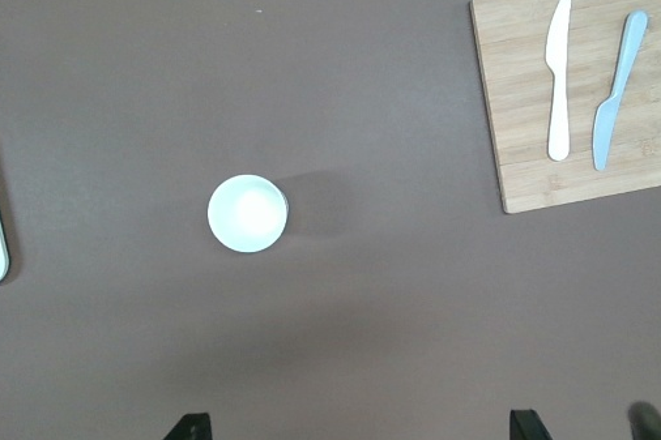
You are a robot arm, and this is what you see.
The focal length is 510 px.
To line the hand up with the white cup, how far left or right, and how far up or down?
That's 5.4 in left and 1.8 in up.
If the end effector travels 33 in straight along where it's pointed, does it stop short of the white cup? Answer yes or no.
No
